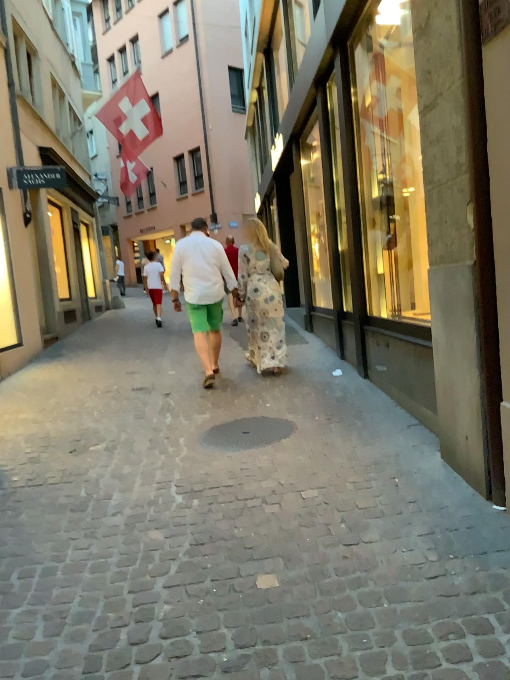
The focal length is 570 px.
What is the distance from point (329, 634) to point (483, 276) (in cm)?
163

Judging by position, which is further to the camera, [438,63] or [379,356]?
[379,356]

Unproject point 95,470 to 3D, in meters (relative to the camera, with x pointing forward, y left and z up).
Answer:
(3.67, 1.02, -0.89)

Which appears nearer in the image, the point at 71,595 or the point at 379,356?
the point at 71,595

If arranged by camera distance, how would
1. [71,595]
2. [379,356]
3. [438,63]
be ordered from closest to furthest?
[71,595], [438,63], [379,356]

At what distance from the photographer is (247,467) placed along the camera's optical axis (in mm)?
3500

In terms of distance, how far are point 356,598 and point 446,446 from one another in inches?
49.4

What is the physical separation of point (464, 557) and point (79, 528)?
6.03ft

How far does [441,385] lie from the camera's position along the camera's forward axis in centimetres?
295

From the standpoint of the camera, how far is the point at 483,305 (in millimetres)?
2580

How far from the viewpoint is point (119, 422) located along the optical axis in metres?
4.72

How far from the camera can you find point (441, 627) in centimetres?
190

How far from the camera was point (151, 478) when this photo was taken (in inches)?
137

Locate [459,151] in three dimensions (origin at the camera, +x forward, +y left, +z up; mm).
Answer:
(2662, -964, 848)

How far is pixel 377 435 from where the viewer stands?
12.3 ft

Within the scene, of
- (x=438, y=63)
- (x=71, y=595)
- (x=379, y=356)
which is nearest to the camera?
(x=71, y=595)

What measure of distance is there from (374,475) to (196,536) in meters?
1.06

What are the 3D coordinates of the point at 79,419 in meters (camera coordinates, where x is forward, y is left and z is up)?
(4.85, 1.49, -0.74)

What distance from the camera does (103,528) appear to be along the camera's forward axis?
2869 mm

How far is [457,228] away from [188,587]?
2.01 m

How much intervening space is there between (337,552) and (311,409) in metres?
2.17

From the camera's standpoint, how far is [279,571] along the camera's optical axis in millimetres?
2324
